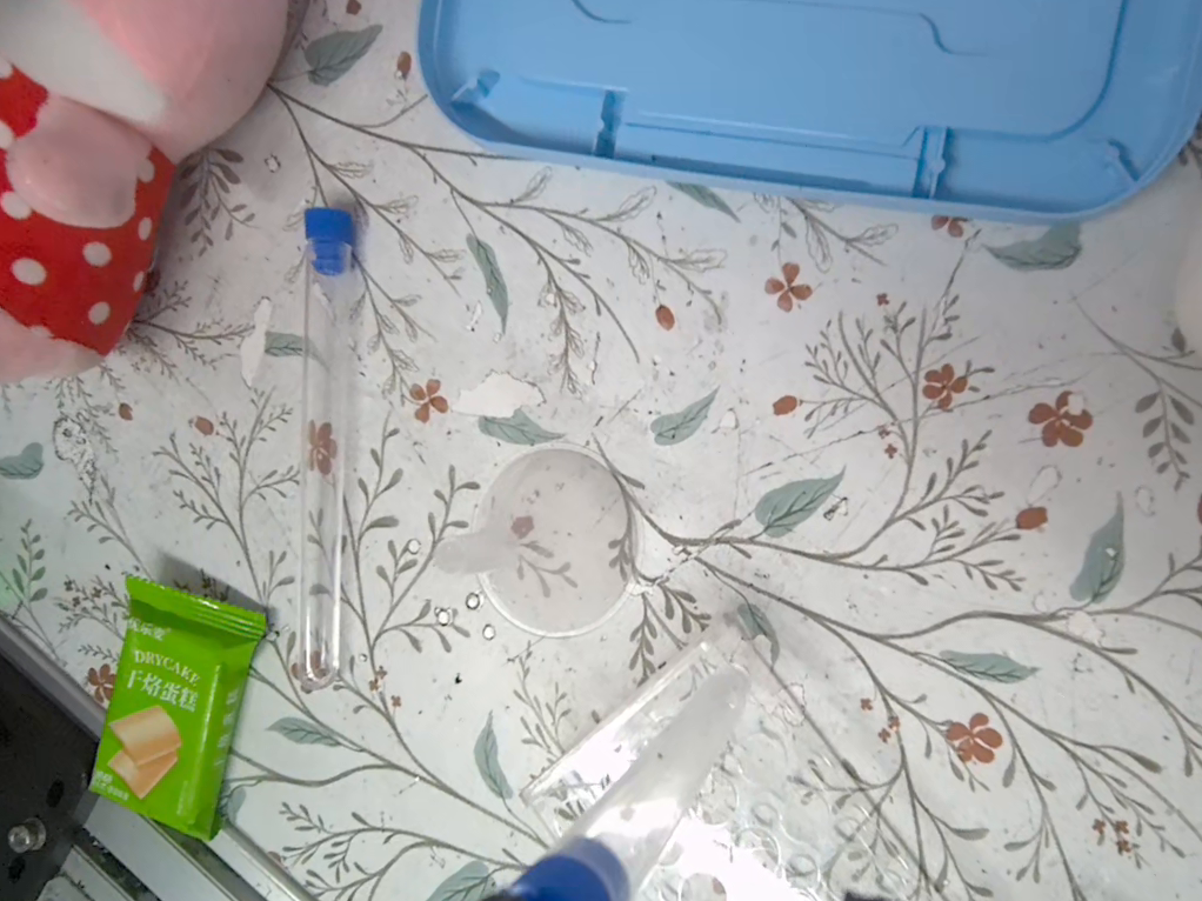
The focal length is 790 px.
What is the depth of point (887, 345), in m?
0.25
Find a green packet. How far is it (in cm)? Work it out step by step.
Pixel: (186, 656)
Edge pixels: (113, 694), (235, 725)
Apparent size = sqrt((235 - 113)**2 + (725 - 694)**2) = 126 px
True size ~ 4.7 cm
Depth = focal length * true size / apparent size = 790 * 4.7 / 126 = 29.5 cm
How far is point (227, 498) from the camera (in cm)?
30.0
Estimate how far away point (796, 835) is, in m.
0.26
